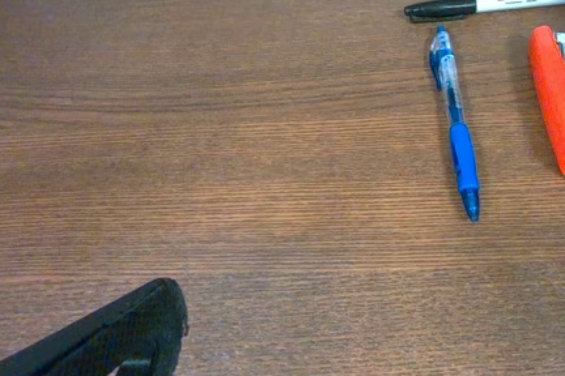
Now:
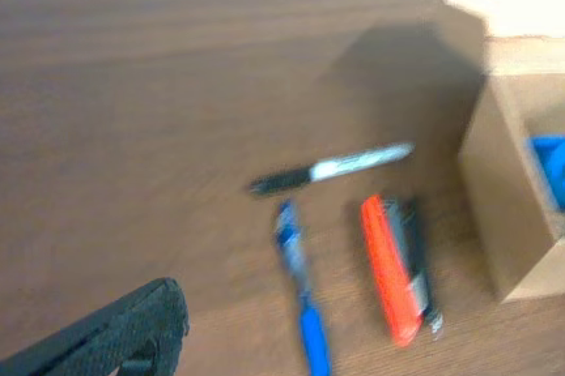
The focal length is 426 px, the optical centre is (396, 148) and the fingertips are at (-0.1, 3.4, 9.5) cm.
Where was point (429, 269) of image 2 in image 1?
out of view
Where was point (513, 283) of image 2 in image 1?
out of view
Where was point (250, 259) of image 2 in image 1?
[399, 75]
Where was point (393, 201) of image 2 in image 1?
out of view
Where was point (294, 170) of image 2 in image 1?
out of view
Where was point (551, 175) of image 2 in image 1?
out of view
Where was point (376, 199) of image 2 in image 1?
[548, 28]
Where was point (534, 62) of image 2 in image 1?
out of view
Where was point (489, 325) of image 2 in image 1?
out of view
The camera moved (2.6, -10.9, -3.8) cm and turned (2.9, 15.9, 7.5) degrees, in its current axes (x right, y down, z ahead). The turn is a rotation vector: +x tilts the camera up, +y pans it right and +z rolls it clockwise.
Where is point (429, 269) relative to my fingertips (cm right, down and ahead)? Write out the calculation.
Match in image 1: out of view, so can't triangulate
Depth by eye ≈ 30.8 cm
Right of the camera = (x - centre x) × depth / focal length = (429 - 396) × 30.8 / 426 = 2.4 cm
Down from the camera = (y - centre y) × depth / focal length = (269 - 148) × 30.8 / 426 = 8.7 cm
From the fingertips = (right, down, depth) - fingertips = (2.4, 8.7, 30.8) - (-0.1, 3.4, 9.5) = (2.5, 5.3, 21.3) cm
Between the fingers? no
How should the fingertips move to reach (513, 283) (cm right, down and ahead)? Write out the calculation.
Match in image 1: out of view, so can't triangulate
Depth by eye ≈ 28.7 cm
Right of the camera = (x - centre x) × depth / focal length = (513 - 396) × 28.7 / 426 = 7.9 cm
Down from the camera = (y - centre y) × depth / focal length = (283 - 148) × 28.7 / 426 = 9.1 cm
From the fingertips = (right, down, depth) - fingertips = (7.9, 9.1, 28.7) - (-0.1, 3.4, 9.5) = (8.0, 5.7, 19.2) cm
Between the fingers? no
